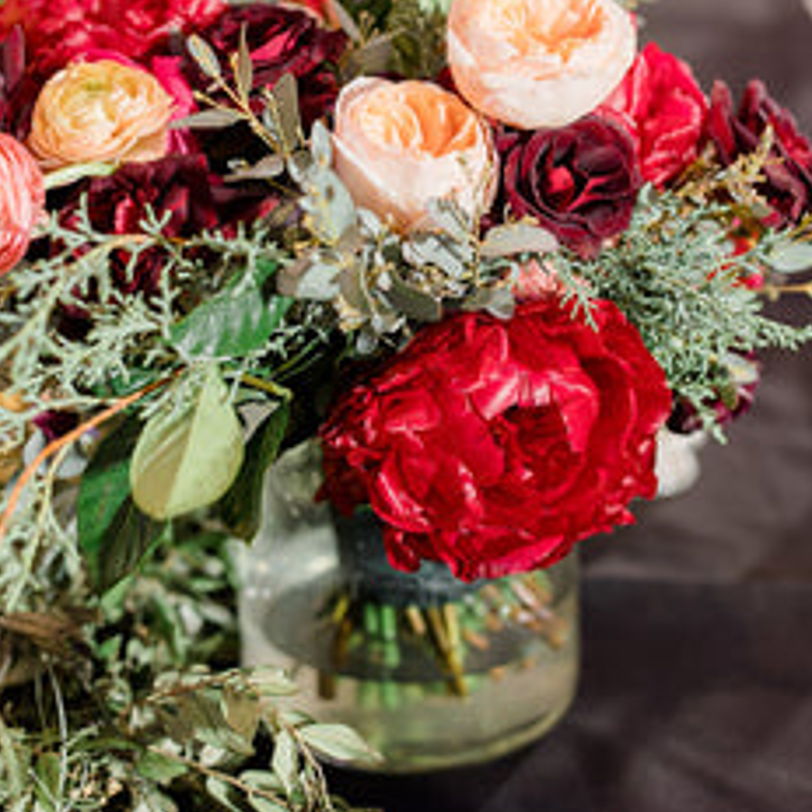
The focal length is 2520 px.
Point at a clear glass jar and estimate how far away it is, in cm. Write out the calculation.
Location: (404, 635)
Edge pixels: (246, 554), (561, 715)
Span in pixels = √((561 - 246)² + (715 - 554)²) = 354 px
Real span ≈ 13.1 cm
Depth = focal length · real span / span in pixels = 2520 · 13.1 / 354 = 93.3 cm
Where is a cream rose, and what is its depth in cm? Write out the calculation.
Location: (537, 43)
Edge pixels: (449, 33), (631, 57)
Span in pixels = √((631 - 449)² + (57 - 33)²) = 184 px
Real span ≈ 5.9 cm
Depth = focal length · real span / span in pixels = 2520 · 5.9 / 184 = 80.8 cm
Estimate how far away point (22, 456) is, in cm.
84.5
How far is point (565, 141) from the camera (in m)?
0.813
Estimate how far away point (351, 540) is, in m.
0.915
